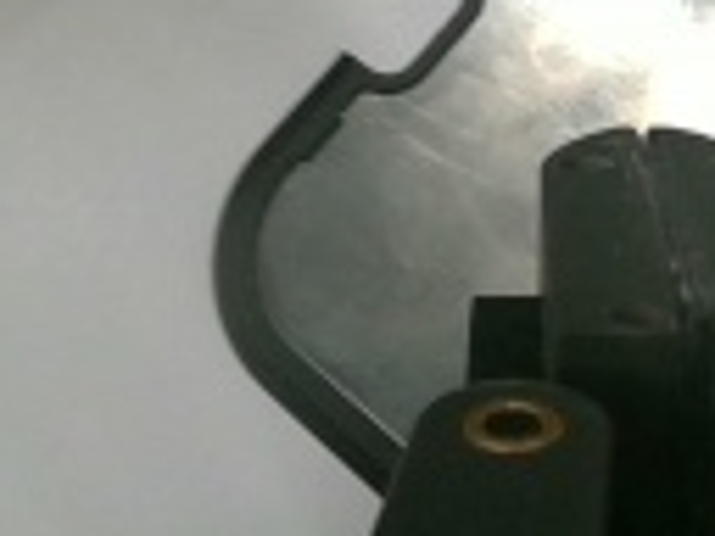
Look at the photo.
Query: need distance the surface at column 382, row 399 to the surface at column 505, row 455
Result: The segment joining the surface at column 382, row 399 and the surface at column 505, row 455 has a length of 160 millimeters.
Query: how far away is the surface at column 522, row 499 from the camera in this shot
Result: The distance from the camera to the surface at column 522, row 499 is 67 millimeters.
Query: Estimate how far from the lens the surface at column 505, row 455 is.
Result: The depth of the surface at column 505, row 455 is 72 millimeters.
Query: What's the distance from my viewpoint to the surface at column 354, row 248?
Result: Seen from the camera, the surface at column 354, row 248 lies at a depth of 247 millimeters.
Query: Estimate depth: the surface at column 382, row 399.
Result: From where the picture was taken, the surface at column 382, row 399 is about 231 millimeters away.
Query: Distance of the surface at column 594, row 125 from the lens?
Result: The distance from the camera to the surface at column 594, row 125 is 233 millimeters.
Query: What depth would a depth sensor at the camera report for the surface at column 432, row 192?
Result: The camera's distance to the surface at column 432, row 192 comes out to 244 millimeters.
